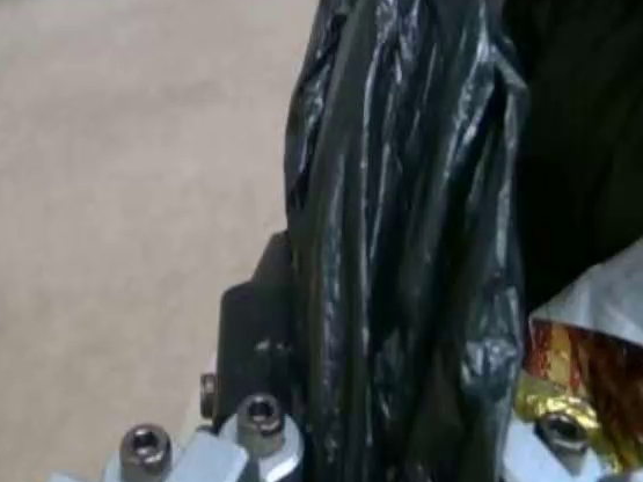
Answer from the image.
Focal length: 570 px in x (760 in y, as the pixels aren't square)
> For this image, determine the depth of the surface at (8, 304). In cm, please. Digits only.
56.2
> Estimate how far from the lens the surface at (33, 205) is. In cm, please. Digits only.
65.0
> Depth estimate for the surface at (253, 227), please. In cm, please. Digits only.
66.7
